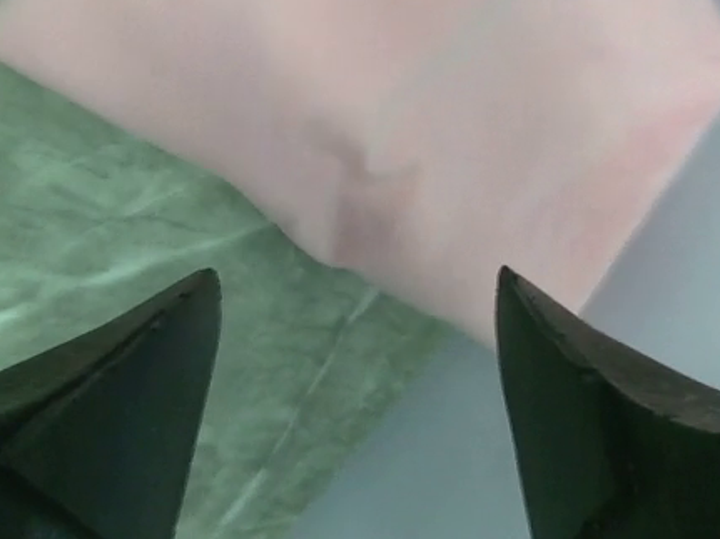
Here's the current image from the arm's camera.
How far do I need to slide sideways to line up with the pink cloth at (436, 29)?
A) right: 1 inch B) left: 1 inch
-> A)
how far in front of the tool tip is the pink cloth at (436, 29), along the approach
A) 8 inches B) 4 inches
-> B)
